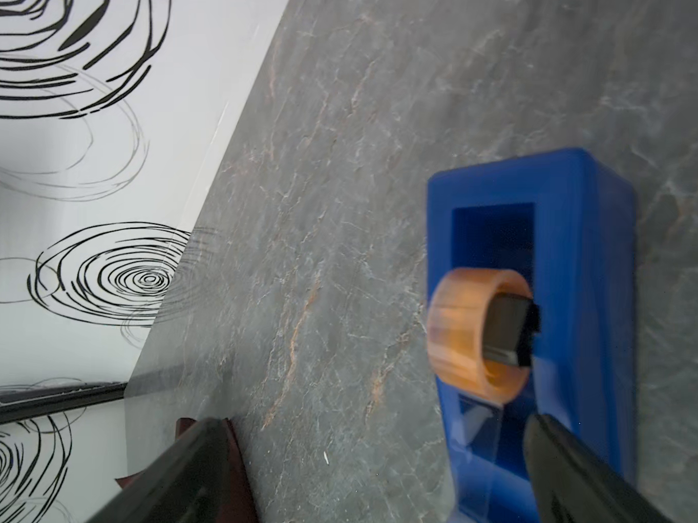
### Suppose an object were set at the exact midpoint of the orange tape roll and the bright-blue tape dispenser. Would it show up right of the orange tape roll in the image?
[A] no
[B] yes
B

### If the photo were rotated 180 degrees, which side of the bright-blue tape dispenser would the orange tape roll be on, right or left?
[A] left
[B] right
B

